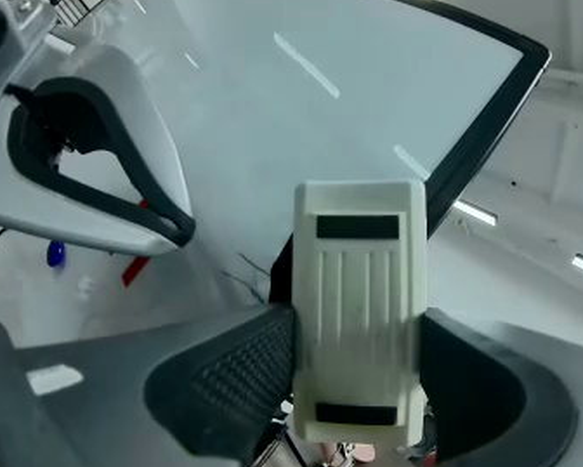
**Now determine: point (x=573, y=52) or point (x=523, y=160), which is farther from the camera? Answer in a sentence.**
The farther one is point (x=523, y=160).

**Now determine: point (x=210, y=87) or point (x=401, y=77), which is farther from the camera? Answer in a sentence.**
The farther one is point (x=210, y=87).

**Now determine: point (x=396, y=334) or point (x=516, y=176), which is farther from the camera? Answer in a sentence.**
The farther one is point (x=516, y=176).

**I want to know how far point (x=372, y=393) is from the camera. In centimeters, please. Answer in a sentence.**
I'd say 8.8 centimeters.

